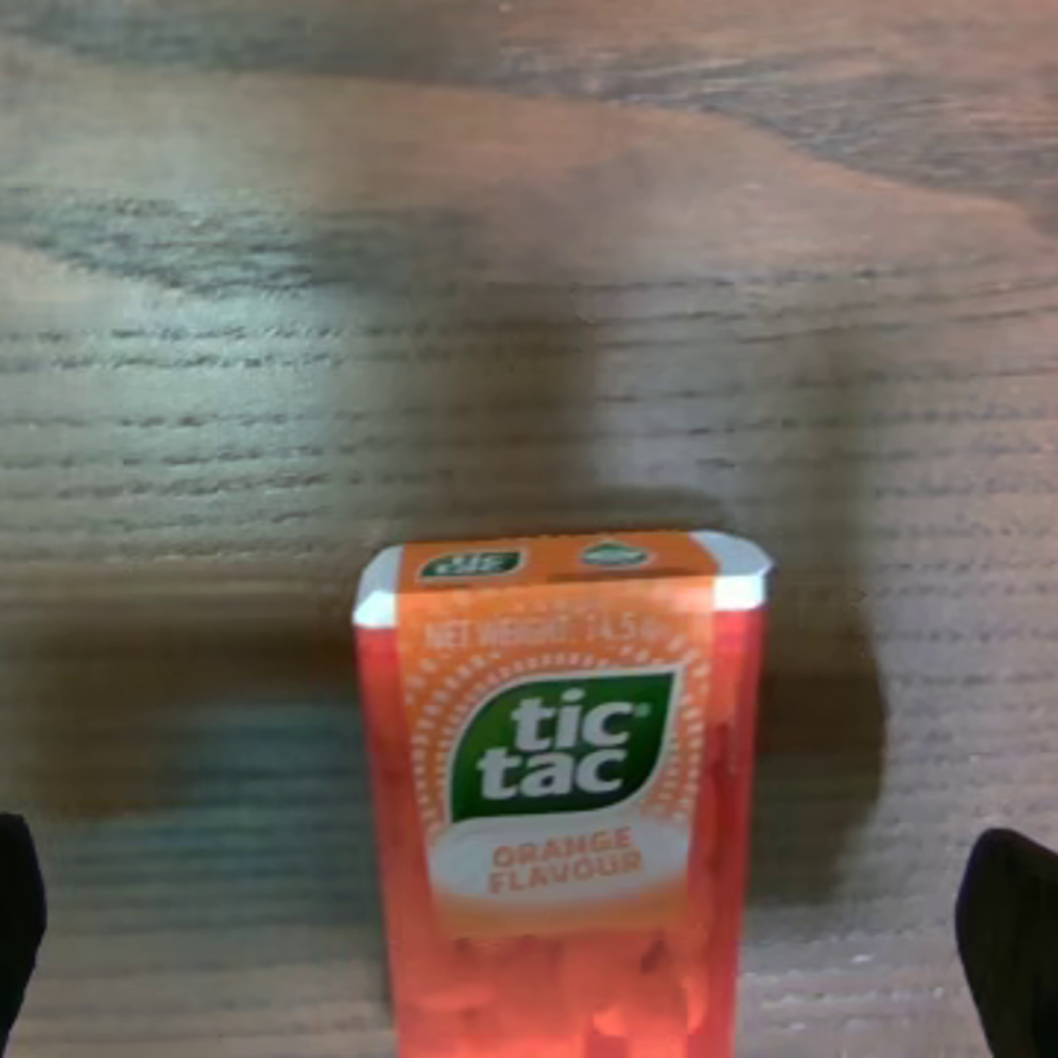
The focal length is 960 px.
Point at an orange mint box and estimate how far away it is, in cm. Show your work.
Location: (553, 648)
Edges: (374, 794), (747, 794)
Size in pixels = 747 − 374 = 373 px
Real size ≈ 3.6 cm
Distance from the camera = focal length × real size ÷ size in pixels = 960 × 3.6 ÷ 373 = 9.3 cm
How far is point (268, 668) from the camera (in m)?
0.101
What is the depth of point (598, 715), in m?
0.087
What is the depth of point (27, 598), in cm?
9.8
